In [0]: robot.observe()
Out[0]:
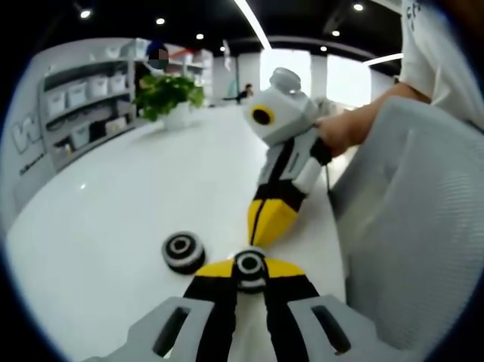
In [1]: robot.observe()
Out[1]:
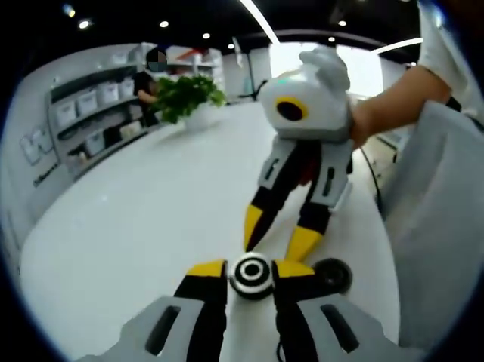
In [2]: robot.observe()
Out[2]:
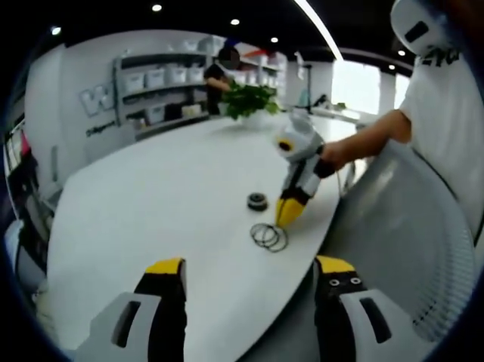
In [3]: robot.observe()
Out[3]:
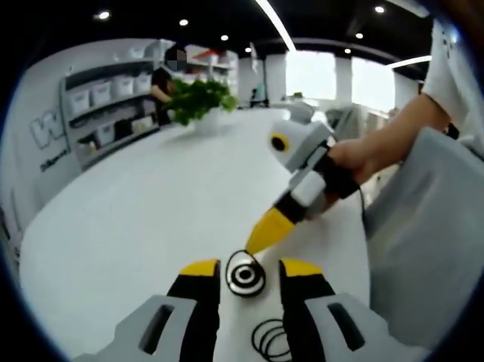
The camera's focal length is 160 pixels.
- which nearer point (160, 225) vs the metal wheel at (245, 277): the metal wheel at (245, 277)
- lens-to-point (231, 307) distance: 13.2 cm
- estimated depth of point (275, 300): 13.7 cm
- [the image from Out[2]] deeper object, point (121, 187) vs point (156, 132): point (156, 132)
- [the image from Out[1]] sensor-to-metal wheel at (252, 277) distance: 12.0 cm
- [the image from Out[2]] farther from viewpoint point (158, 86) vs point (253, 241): point (158, 86)
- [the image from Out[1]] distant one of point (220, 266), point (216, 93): point (216, 93)
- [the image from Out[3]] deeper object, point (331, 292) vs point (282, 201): point (282, 201)
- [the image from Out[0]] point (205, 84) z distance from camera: 358.7 cm
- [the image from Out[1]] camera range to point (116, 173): 45.2 cm
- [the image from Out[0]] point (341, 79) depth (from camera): 342.5 cm
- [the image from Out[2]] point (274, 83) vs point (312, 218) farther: point (274, 83)
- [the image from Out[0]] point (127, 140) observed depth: 66.2 cm
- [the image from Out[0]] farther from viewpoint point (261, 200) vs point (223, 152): point (223, 152)
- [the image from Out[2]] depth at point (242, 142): 73.2 cm
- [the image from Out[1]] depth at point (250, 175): 29.8 cm
